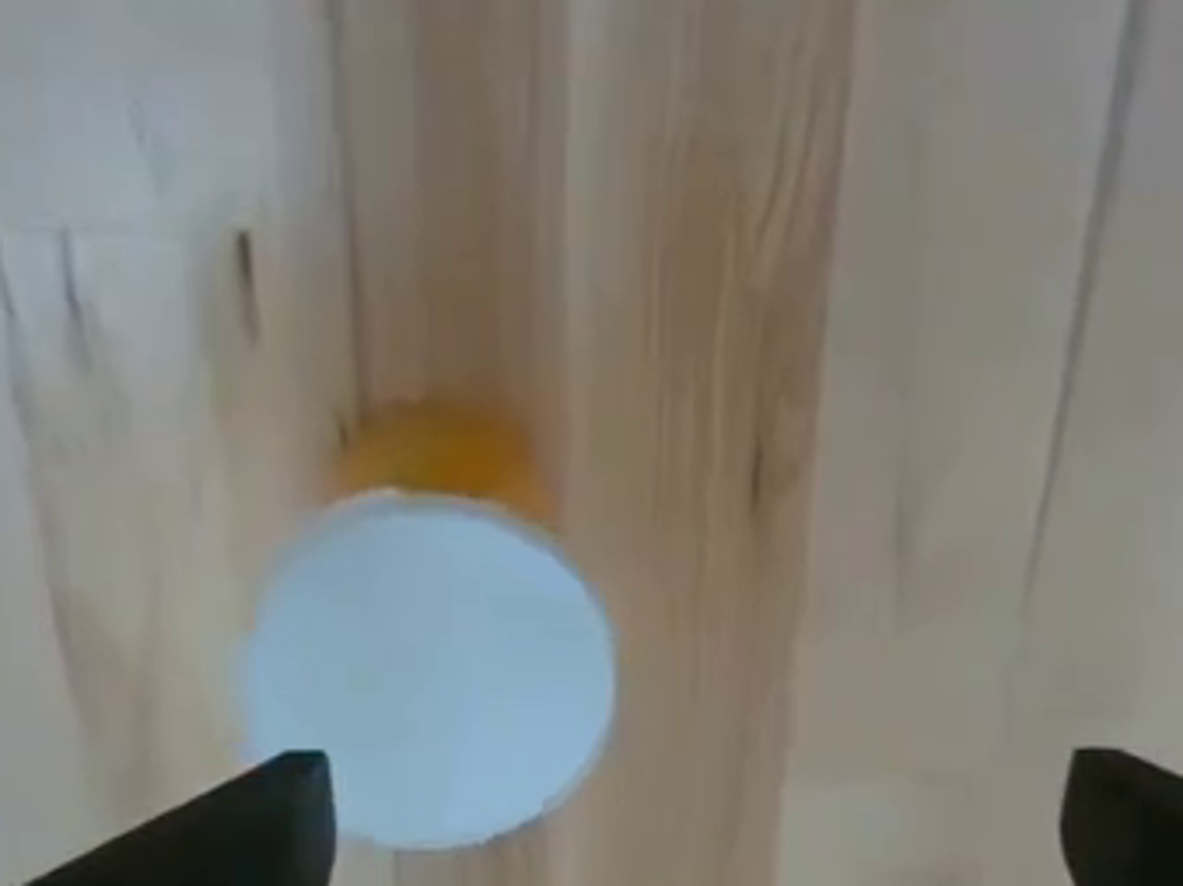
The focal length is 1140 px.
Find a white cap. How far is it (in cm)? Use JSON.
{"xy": [425, 667], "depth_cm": 13.3}
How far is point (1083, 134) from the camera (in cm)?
18.2
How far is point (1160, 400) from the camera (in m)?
0.201
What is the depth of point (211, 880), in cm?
8.1
